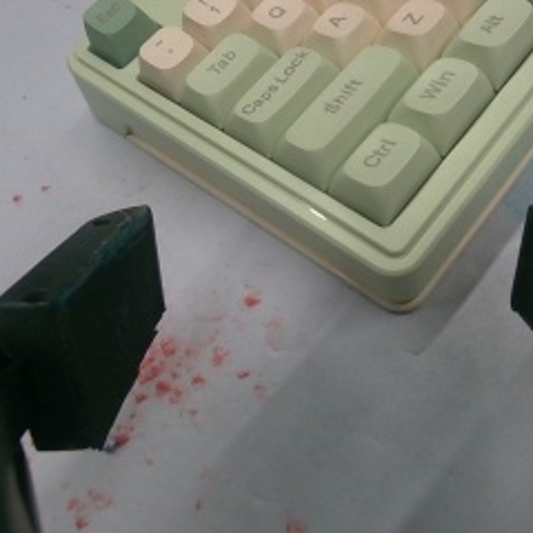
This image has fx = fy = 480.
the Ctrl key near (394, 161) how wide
That'd be about 17 mm.
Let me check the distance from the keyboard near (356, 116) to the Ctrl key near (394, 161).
approx 17 mm
